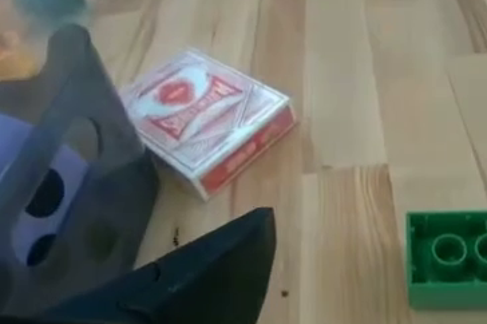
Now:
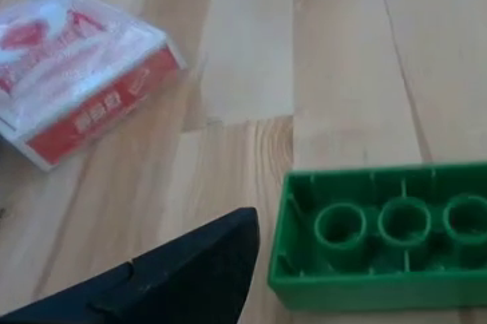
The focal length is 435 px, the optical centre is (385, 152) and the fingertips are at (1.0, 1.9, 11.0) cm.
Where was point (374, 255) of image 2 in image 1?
[469, 269]
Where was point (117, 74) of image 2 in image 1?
[255, 129]
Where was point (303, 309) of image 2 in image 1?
[421, 306]
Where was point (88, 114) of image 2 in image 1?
[235, 159]
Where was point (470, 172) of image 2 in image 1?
out of view
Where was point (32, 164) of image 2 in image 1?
[198, 195]
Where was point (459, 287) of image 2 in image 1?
out of view
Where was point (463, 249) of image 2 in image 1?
out of view
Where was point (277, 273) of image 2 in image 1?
[411, 281]
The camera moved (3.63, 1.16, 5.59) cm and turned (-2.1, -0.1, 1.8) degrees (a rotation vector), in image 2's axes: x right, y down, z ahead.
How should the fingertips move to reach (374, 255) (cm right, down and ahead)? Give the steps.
Same point in image 1: (469, 269)
Lens distortion: small
Corrected for the turn = (469, 269) rotated by (2.1, 0.1, -1.8) degrees = (472, 249)
Parallax in x = 472 - 374 = 98 px
Pixels from centre = 472 - 385 = 87 px
Depth = (focal length · move right - pixels from centre · move ahead) / parallax = (435 · 3.63 - 87 · 5.59) / 98 = (1579.05 - 486.33) / 98 = 1092.72 / 98 = 11.2 cm
Right of the camera = (x - centre x) · depth / focal length = (374 - 385) · 11.2 / 435 = -0.3 cm
Down from the camera = (y - centre y) · depth / focal length = (255 - 152) · 11.2 / 435 = 2.7 cm
From the fingertips = (right, down, depth) - fingertips = (-0.3, 2.7, 11.2) - (1.0, 1.9, 11.0) = (-1.3, 0.8, 0.2) cm
Between the fingers? yes
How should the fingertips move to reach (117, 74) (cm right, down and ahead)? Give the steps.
Same point in image 1: (255, 129)
Lens distortion: small
Corrected for the turn = (255, 129) rotated by (2.1, 0.1, -1.8) degrees = (255, 117)
Parallax in x = 255 - 117 = 138 px
Pixels from centre = 255 - 385 = -130 px
Depth = (focal length · move right - pixels from centre · move ahead) / parallax = (435 · 3.63 - (-130) · 5.59) / 138 = (1579.05 - (-726.7)) / 138 = 2305.75 / 138 = 16.7 cm
Right of the camera = (x - centre x) · depth / focal length = (117 - 385) · 16.7 / 435 = -10.3 cm
Down from the camera = (y - centre y) · depth / focal length = (74 - 152) · 16.7 / 435 = -3.0 cm
From the fingertips = (right, down, depth) - fingertips = (-10.3, -3.0, 16.7) - (1.0, 1.9, 11.0) = (-11.3, -4.9, 5.7) cm
Between the fingers? no
